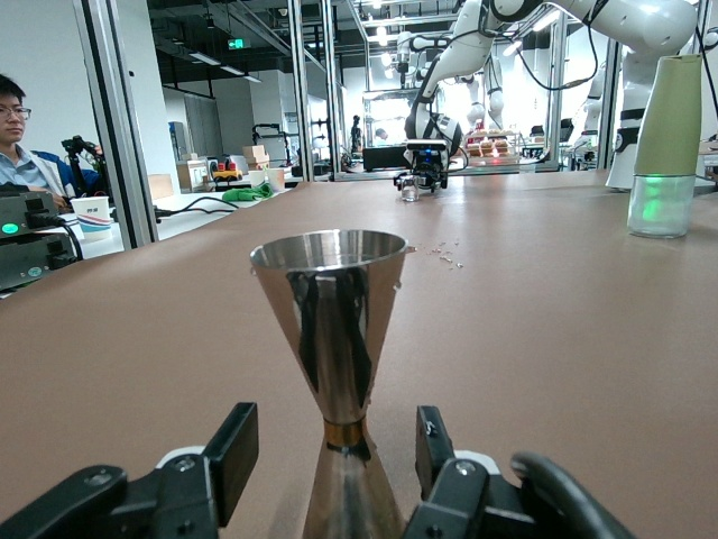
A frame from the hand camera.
Quick one: the surface at (131, 466) or the surface at (572, 485), which is farther out from the camera?
the surface at (131, 466)

What's the camera's distance to the surface at (640, 99)?
about 96.4 centimetres

The surface at (284, 227) nearer to the lens than the surface at (683, 504)?
no

Can you tell me whether the surface at (504, 354) or the surface at (19, 273) is closer to the camera?
the surface at (504, 354)

